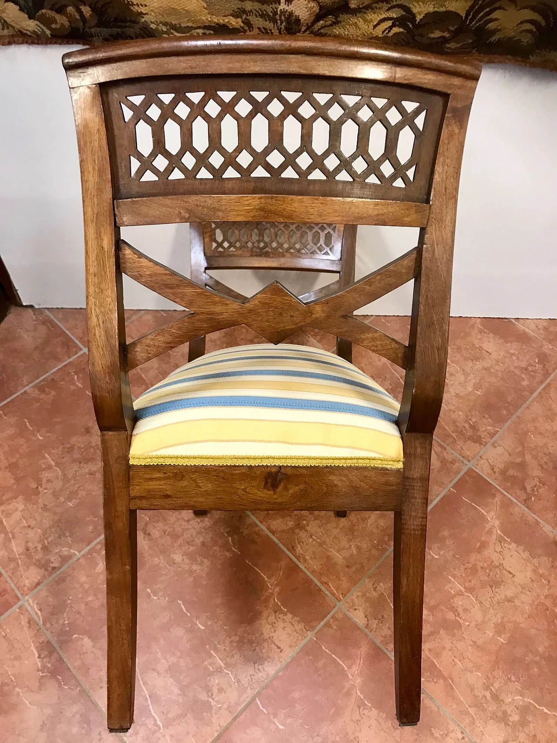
Give the 3D distance separating the tapered chair leg seen at <119, 583> and the pierced fretwork panel seen at <273, 137>. Measure in meters. Close to 0.628 m.
Which is the far one, the tapered chair leg seen at <119, 583> or the curved top rail seen at <266, 47>? The tapered chair leg is more distant.
Which one is closer to the lens, point <405, 578> or the wooden chair seen at <266, 192>, in this image? The wooden chair seen at <266, 192>.
Looking at this photo, what's the depth of the pierced fretwork panel seen at <273, 137>? Measure in meters. 0.839 m.
how far away is the x-shaped splat seen at <264, 309> from the wooden chair seen at <266, 192>
Measure in meters. 0.141 m
